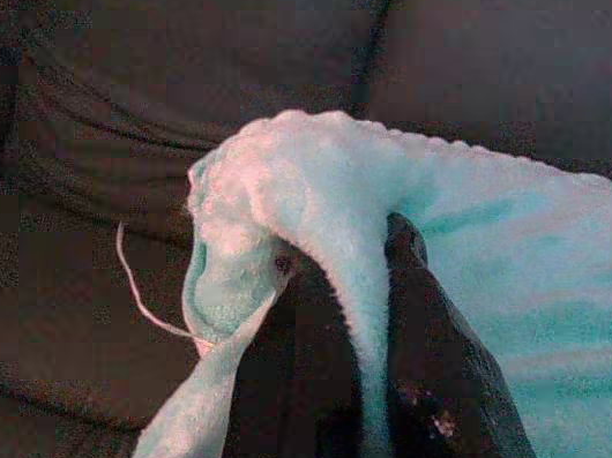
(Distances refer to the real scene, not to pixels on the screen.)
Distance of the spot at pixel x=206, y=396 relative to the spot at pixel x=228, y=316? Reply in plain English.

That's roughly 39 mm.

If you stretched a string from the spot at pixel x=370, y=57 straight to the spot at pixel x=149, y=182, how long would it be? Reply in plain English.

343 mm

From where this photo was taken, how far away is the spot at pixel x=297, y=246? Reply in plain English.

Its depth is about 76 mm.

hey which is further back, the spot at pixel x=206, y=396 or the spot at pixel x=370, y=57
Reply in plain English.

It would be the spot at pixel x=370, y=57.

